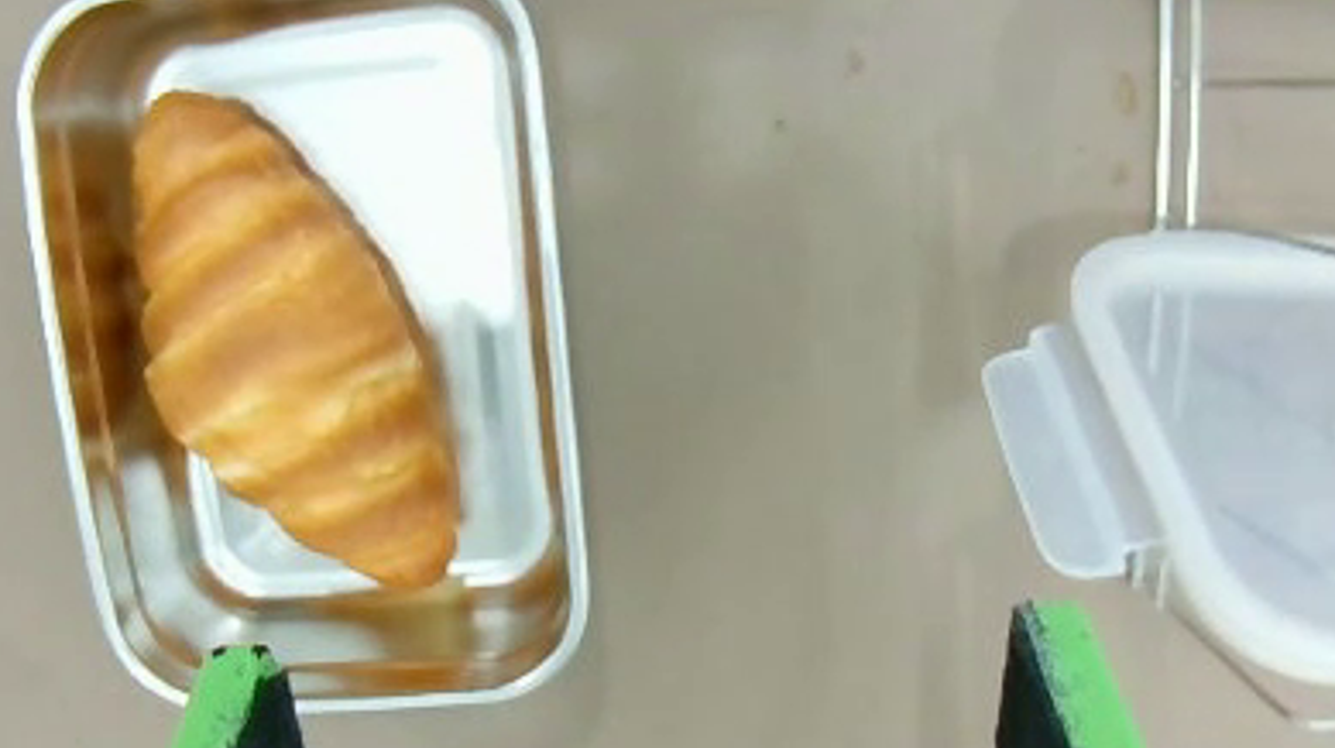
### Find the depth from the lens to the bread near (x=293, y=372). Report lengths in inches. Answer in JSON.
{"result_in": 11.6}

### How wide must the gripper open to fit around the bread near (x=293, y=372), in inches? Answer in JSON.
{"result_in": 2.7}

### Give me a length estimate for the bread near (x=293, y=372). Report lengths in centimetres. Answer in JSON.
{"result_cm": 14.3}

